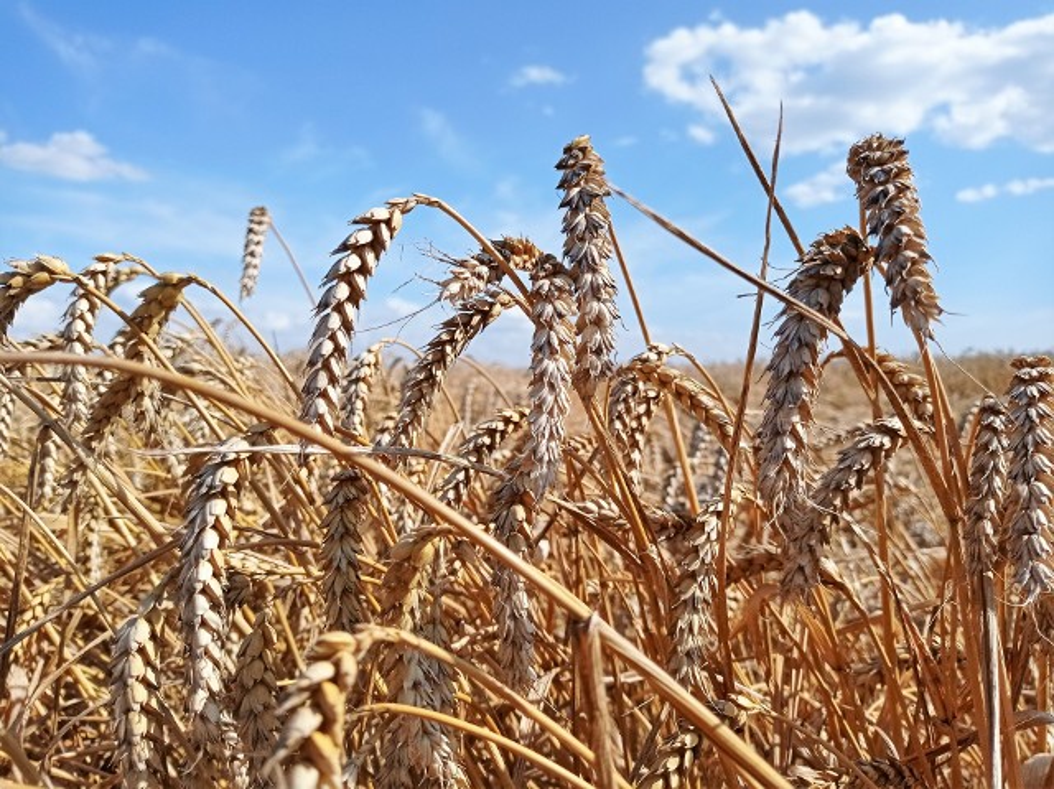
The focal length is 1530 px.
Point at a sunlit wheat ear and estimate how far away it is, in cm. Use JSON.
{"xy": [208, 592], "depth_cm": 41.1}
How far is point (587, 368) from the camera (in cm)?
46.7
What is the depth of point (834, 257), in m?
0.445
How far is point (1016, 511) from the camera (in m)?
0.458
